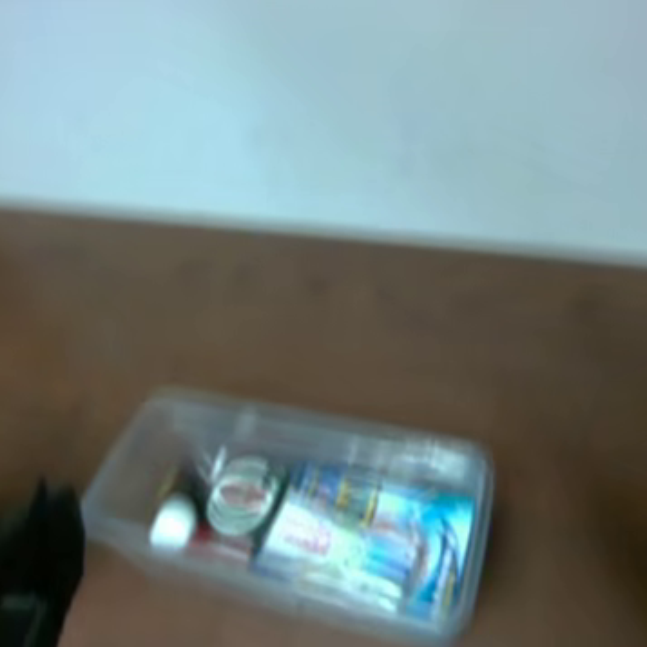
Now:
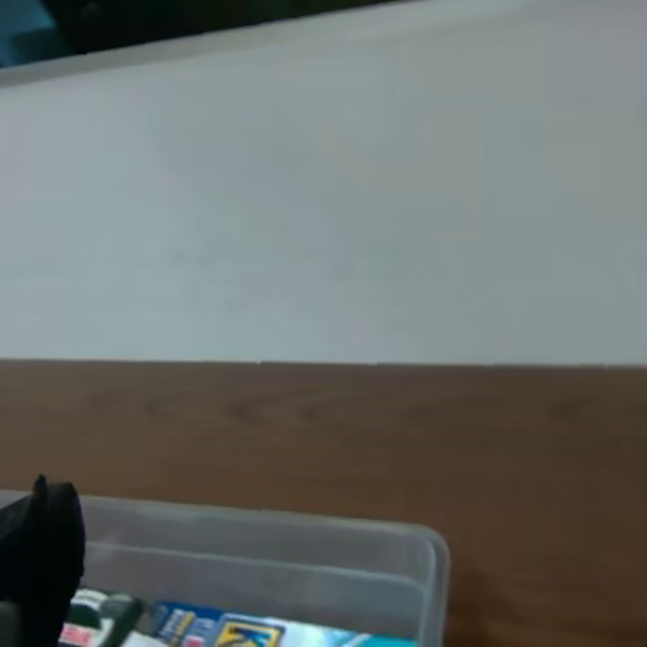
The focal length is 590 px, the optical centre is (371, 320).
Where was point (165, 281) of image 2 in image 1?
[237, 155]
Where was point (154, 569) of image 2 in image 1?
[291, 444]
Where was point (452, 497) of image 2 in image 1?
[488, 378]
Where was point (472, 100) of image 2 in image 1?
[538, 21]
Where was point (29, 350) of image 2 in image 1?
[114, 200]
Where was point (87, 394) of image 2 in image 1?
[180, 253]
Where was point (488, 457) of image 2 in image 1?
[518, 343]
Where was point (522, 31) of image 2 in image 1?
out of view
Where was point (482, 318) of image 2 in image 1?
[525, 208]
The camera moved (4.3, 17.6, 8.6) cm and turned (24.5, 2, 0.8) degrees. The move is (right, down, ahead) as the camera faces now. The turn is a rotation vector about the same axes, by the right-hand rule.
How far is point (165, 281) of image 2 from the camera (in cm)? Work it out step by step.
Same point in image 1: (237, 155)
Lens distortion: small
Without the rotation = (237, 155) rotated by (-24.5, -2, -0.8) degrees = (218, 414)
Shift in y = 414 - 281 = 133 px
Pixels from centre = 414 - 320 = 94 px
Depth = (focal length × move down - pixels from centre × move ahead) / shift = (590 × 17.6 - 94 × 8.6) / 133 = (10384 - 808.4) / 133 = 9575.6 / 133 = 72.0 cm
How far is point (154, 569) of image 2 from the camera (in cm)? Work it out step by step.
Same point in image 1: (291, 444)
Lens distortion: small
Without the rotation = (291, 444) rotated by (-24.5, -2, -0.8) degrees = (254, 758)
Shift in y = 758 - 569 = 189 px
Pixels from centre = 758 - 320 = 438 px
Depth = (focal length × move down - pixels from centre × move ahead) / shift = (590 × 17.6 - 438 × 8.6) / 189 = (10384 - 3766.8) / 189 = 6617.2 / 189 = 35.0 cm
